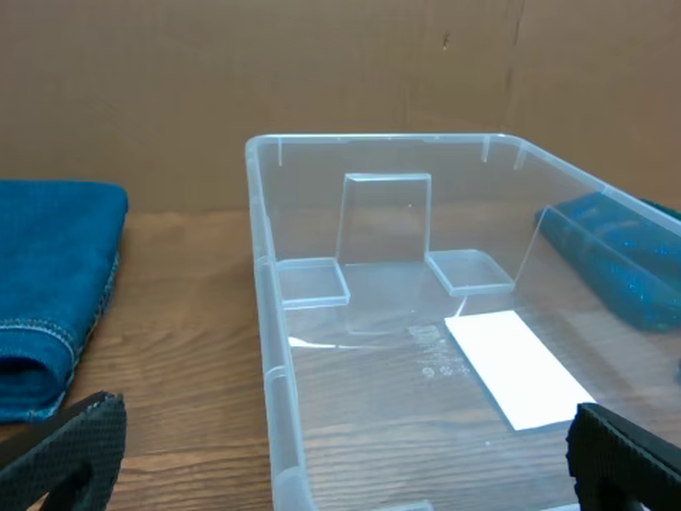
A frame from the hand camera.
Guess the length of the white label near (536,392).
Around 11.8 centimeters long.
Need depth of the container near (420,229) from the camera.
Estimated at 48.6 centimeters.
